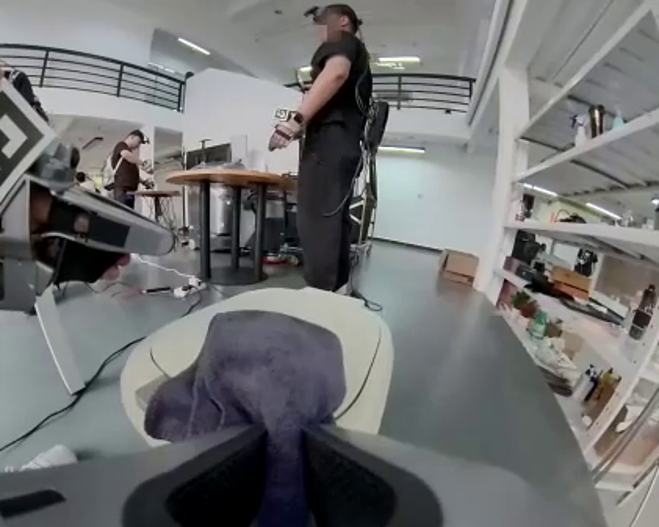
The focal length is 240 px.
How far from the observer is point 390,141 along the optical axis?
532.8 cm

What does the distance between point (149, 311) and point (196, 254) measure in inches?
64.33

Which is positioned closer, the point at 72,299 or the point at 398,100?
the point at 72,299

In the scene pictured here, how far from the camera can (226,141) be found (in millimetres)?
4083

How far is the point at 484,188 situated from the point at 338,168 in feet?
16.982

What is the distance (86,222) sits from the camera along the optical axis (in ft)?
0.385

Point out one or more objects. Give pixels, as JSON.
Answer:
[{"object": "cloth", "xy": [257, 368]}, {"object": "bin", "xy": [371, 343]}]

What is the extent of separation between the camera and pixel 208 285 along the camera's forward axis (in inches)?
58.26

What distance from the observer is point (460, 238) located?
5280mm

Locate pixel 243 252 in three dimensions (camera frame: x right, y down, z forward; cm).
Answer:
(-92.4, -13.9, 245.7)

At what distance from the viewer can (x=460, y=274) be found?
256.3cm

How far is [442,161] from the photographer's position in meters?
5.191

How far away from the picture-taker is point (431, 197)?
542.8 cm

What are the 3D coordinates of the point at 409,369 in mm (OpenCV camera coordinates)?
(330, 408, 872)

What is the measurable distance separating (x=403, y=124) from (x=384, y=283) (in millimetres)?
3922

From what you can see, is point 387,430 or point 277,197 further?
point 277,197

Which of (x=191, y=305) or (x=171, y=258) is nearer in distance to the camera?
(x=191, y=305)

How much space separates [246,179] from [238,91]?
3.876 meters
